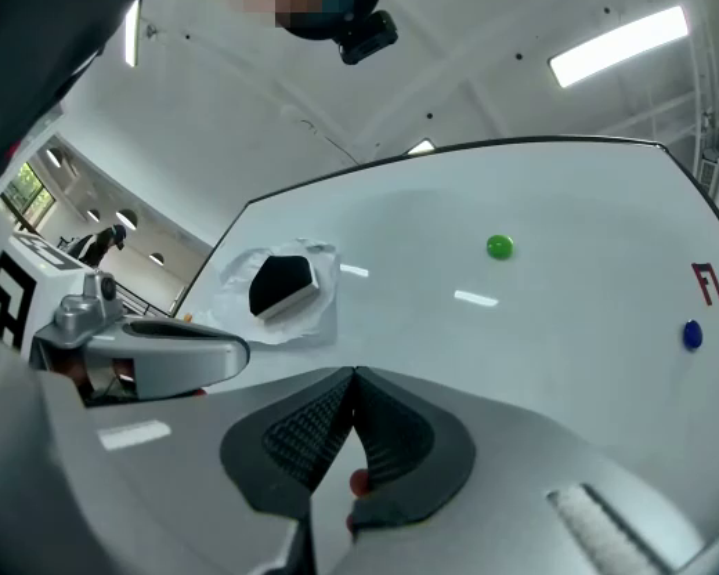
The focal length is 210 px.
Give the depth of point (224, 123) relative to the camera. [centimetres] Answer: 205.9
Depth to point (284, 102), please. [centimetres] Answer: 188.5
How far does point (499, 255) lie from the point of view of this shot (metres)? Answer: 0.213
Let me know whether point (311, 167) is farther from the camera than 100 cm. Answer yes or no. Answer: Yes
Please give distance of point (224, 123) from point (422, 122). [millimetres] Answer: 2654
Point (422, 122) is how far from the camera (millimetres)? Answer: 1827
